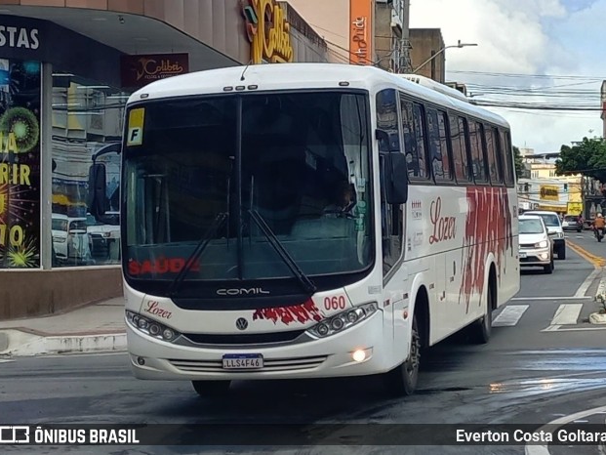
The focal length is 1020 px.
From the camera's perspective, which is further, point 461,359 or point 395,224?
point 461,359

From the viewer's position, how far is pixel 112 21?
17.5m

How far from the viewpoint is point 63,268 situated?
18346mm

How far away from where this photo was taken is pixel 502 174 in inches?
619

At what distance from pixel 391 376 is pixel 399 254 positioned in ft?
4.02

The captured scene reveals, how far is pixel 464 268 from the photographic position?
12.6 metres

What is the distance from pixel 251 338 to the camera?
27.5 feet

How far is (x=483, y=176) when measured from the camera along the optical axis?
14.1 meters

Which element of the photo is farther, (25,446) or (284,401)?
(284,401)

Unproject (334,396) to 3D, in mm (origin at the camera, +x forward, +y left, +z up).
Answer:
(10062, -309, -1676)

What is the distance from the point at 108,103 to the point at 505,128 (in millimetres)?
8261

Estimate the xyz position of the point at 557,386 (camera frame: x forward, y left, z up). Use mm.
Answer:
(10280, -2576, -1604)

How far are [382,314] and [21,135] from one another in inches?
424

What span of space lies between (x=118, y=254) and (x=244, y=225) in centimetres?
1263

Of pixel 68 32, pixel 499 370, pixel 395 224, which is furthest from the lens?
pixel 68 32

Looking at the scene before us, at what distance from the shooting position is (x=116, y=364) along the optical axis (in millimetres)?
12962

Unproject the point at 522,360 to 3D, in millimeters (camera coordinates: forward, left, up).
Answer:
(12217, -2639, -1601)

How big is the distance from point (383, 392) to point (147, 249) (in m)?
2.90

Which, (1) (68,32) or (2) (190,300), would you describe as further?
(1) (68,32)

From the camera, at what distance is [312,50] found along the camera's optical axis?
32594 mm

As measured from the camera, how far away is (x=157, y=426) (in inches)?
348

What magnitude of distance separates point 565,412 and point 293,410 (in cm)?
246

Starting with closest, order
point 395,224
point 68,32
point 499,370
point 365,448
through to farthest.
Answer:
point 365,448 < point 395,224 < point 499,370 < point 68,32
